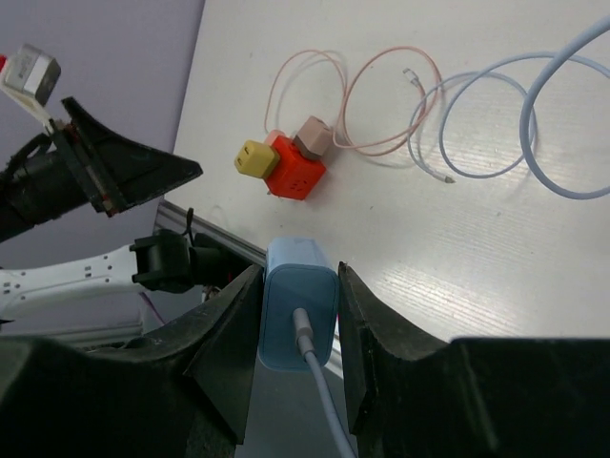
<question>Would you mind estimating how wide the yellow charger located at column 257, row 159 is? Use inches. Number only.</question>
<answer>1.9</answer>
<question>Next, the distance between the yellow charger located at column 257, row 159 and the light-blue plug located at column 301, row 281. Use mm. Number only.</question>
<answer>354</answer>
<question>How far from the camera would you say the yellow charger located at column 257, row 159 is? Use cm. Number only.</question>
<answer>46.6</answer>
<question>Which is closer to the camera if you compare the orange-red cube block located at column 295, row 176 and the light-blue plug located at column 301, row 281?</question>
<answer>light-blue plug</answer>
